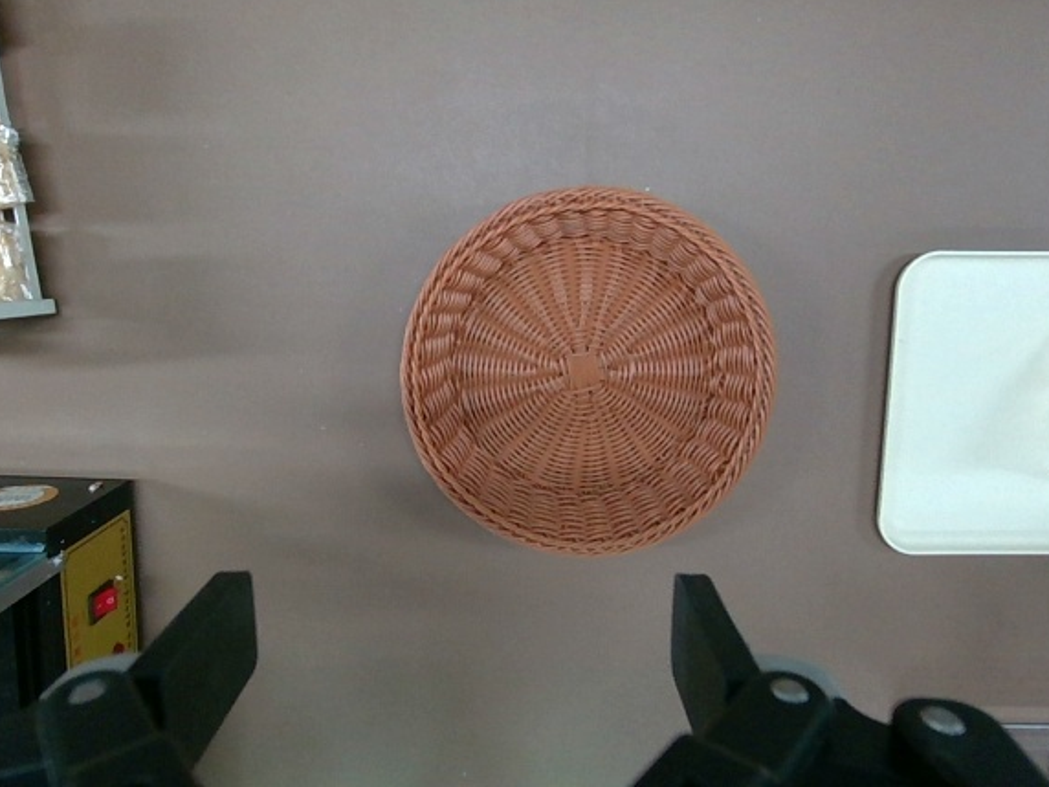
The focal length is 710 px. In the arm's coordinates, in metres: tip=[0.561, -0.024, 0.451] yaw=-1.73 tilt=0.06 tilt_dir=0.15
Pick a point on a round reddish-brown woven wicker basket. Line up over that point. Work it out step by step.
Round reddish-brown woven wicker basket: pixel (587, 345)
Spot straight below the gripper: (513, 359)
Offset right in the picture ≈ 0.062 m
Offset up in the picture ≈ 0.011 m
Picture right, in the arm's axes = (cos(yaw), sin(yaw)) = (cos(-1.73), sin(-1.73)) = (-0.159, -0.987)
Picture up, in the arm's axes = (-sin(yaw), cos(yaw)) = (0.987, -0.159)
Move = offset right · picture right + offset up · picture up = 0.062 · (-0.159, -0.987) + 0.011 · (0.987, -0.159) = (0.001, -0.063) m
Target = tip + move = (0.561, -0.024) + (0.001, -0.063) = (0.562, -0.087) m
Distance to move = √(0.001² + (-0.063)²) = 0.063 m
Lined up before moving (within 0.02 m)? 0.063 ≥ 0.02, so no
